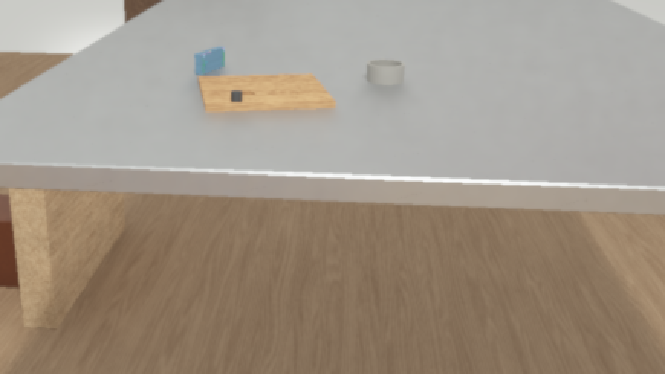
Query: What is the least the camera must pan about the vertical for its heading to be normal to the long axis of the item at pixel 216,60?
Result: 66 deg.
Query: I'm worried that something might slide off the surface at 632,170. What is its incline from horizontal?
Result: 0 deg.
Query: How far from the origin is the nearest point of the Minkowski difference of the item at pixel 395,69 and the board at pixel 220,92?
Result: 7.9 cm.
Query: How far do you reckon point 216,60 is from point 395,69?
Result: 28.1 cm.
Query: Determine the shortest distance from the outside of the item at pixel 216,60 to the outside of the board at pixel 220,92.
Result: 4.6 cm.
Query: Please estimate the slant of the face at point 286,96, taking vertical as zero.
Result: 88 deg.
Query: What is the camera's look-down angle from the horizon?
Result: 21 deg.
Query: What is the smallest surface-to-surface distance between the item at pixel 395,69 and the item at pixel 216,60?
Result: 23.0 cm.
